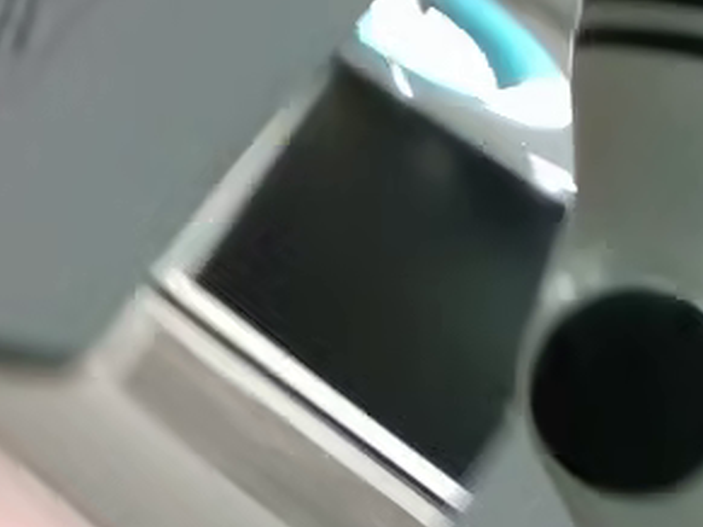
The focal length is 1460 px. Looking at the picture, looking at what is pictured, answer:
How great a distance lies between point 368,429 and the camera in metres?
5.320

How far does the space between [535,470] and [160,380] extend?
439.7cm

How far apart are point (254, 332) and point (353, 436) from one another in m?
0.522

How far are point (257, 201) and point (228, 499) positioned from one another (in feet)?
3.822

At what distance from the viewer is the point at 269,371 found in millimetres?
5307

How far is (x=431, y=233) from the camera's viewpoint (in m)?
5.320

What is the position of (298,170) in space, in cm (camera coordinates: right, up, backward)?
(-18.9, 33.3, -530.6)

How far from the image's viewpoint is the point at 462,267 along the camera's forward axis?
208.65 inches

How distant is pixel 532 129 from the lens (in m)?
4.756

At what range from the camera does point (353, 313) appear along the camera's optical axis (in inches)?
208.62

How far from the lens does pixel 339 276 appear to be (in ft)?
17.411

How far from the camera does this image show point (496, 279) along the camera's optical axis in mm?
5285

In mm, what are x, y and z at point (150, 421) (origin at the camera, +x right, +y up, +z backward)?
(-649, -515, -4791)

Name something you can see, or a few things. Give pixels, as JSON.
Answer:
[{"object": "white jointed stand", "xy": [663, 387]}]
